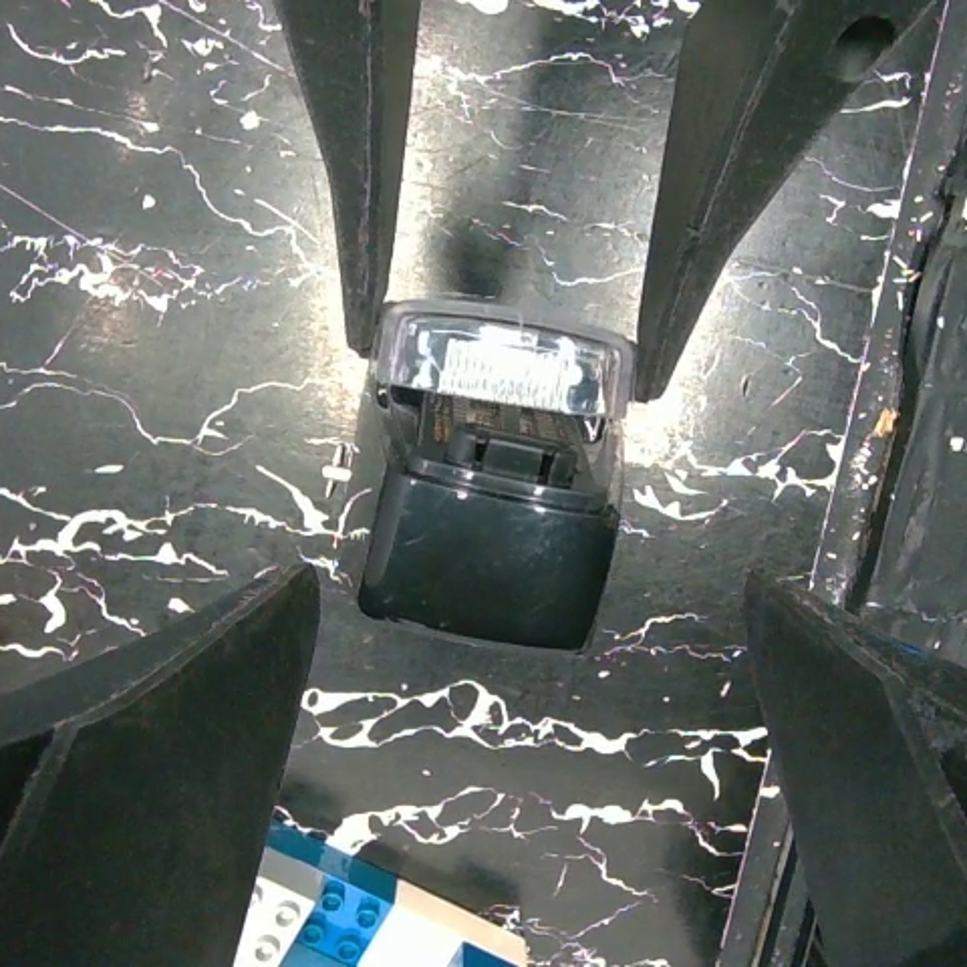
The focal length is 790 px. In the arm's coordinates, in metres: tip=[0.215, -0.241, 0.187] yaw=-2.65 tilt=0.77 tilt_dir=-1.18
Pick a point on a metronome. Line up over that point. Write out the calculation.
Metronome: pixel (494, 504)
Spot straight below the gripper: (529, 586)
Error right in the picture ≈ -0.008 m
Error up in the picture ≈ 0.019 m
Picture right, in the arm's axes = (cos(yaw), sin(yaw)) = (cos(-2.65), sin(-2.65)) = (-0.882, -0.472)
Picture up, in the arm's axes = (-sin(yaw), cos(yaw)) = (0.472, -0.882)
Move = error right * picture right + error up * picture up = -0.008 * (-0.882, -0.472) + 0.019 * (0.472, -0.882) = (0.016, -0.013) m
Target = tip + move = (0.215, -0.241) + (0.016, -0.013) = (0.231, -0.254) m
Length of the move = sqrt(0.016^2 + (-0.013)^2) = 0.021 m
Already lined up (within 0.02 m)? 0.021 >= 0.02, so no
